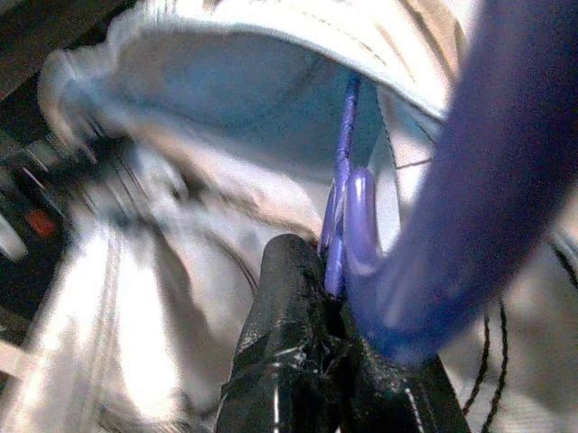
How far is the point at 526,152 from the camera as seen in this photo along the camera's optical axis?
5.8cm

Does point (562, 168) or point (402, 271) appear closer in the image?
point (562, 168)

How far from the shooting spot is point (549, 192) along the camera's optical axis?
6.0 centimetres

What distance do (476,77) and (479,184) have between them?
0.079ft

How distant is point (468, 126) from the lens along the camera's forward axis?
6.8cm

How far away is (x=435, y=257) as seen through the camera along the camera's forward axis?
0.074 metres

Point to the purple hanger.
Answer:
[433,207]

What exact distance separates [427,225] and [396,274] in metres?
0.012

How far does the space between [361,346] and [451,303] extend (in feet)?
0.069

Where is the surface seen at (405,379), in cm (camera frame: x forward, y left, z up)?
(6.0, -1.9, -2.8)

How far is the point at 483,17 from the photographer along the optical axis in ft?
0.248

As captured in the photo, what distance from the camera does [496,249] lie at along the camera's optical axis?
0.225ft

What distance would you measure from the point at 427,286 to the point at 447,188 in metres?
0.020

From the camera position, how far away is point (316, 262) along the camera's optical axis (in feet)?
0.263

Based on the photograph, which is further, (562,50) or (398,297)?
(398,297)

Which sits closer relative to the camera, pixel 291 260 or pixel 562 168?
pixel 562 168

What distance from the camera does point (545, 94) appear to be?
0.052 m

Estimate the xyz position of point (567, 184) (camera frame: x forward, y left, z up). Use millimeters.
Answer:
(59, -46, 4)
